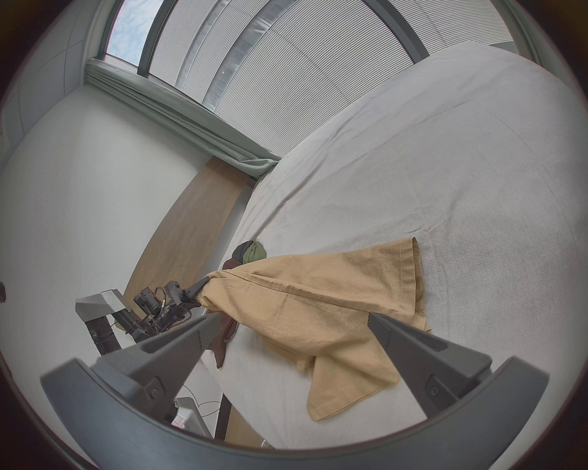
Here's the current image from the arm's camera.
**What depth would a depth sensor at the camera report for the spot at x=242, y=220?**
About 109.1 cm.

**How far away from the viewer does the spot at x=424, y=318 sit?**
About 15.3 cm.

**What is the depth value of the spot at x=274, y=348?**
About 31.8 cm.

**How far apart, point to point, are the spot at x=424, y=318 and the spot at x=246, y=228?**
About 91.0 cm.

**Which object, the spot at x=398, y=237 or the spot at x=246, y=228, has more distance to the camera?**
The spot at x=246, y=228.

